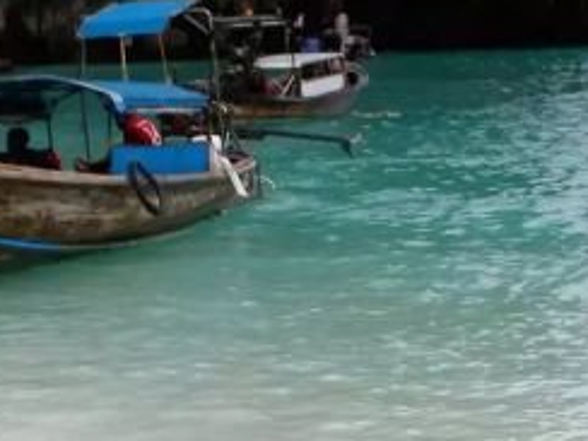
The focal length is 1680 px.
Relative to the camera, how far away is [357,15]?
76677mm

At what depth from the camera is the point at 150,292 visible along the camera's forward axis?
631 inches

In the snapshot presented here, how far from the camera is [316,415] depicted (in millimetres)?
10637

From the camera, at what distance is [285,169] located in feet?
92.3

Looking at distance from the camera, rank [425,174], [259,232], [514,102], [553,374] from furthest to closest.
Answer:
1. [514,102]
2. [425,174]
3. [259,232]
4. [553,374]

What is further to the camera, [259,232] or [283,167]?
[283,167]

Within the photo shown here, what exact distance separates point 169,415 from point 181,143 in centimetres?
980

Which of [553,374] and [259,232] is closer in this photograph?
[553,374]

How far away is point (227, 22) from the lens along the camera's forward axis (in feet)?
113

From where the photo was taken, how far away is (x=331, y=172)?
27.6 meters

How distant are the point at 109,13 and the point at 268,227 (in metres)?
8.60

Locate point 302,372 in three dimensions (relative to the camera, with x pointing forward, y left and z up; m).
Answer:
(12.05, -0.06, -1.08)

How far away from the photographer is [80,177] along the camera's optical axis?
17.9m

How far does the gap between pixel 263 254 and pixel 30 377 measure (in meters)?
6.24

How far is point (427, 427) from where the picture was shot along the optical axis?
10.1m

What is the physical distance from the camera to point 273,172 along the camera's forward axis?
27816mm

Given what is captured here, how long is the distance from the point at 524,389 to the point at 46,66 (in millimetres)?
51529

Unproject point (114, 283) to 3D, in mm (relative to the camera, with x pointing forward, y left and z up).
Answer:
(16710, 1691, -614)

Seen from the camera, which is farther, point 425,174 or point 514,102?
point 514,102

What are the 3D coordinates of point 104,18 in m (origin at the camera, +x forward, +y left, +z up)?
(27.77, 2.91, 3.18)

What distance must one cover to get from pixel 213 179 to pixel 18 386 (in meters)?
8.72

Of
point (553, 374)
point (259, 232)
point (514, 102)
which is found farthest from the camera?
point (514, 102)

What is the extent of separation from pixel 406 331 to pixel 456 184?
11906 millimetres
